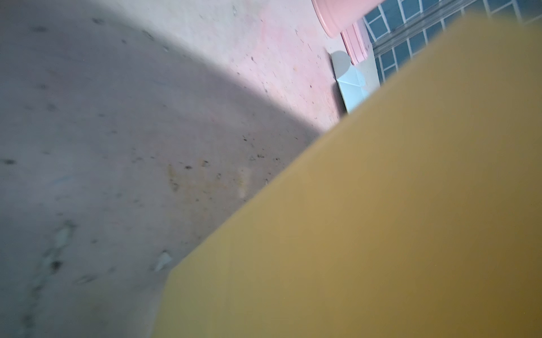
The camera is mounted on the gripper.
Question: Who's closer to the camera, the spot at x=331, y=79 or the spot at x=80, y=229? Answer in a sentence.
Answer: For the spot at x=331, y=79 versus the spot at x=80, y=229, closer to the camera is the spot at x=80, y=229.

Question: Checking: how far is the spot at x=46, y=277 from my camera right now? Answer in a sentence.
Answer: Along the camera's viewing axis, the spot at x=46, y=277 is 0.065 m out.

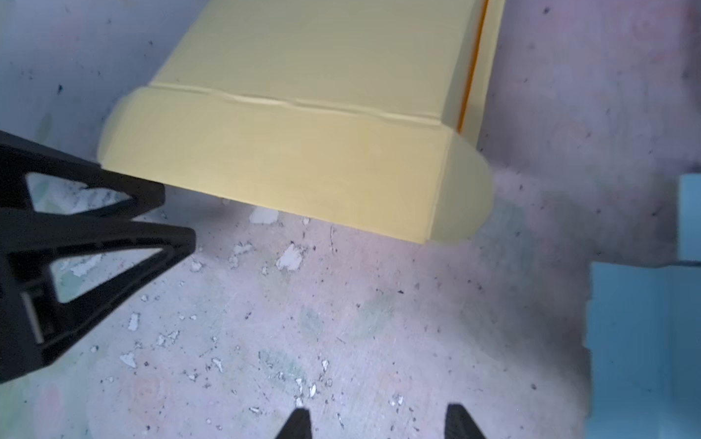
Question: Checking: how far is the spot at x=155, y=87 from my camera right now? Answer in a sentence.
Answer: Along the camera's viewing axis, the spot at x=155, y=87 is 0.166 m out.

